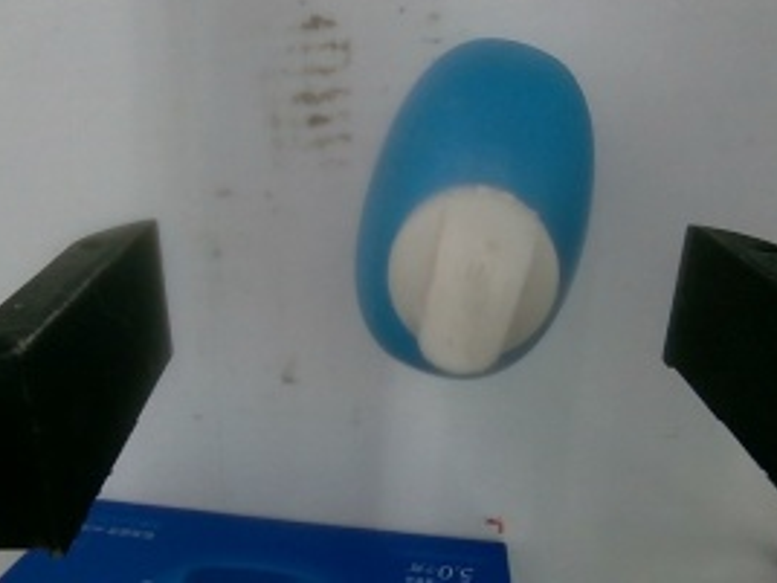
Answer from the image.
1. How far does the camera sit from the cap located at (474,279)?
0.112m
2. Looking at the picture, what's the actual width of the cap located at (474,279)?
0.032m
